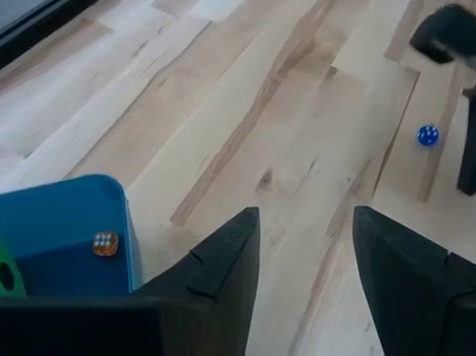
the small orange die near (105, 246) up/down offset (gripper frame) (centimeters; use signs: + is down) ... 8.8
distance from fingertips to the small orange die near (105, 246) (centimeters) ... 19.3
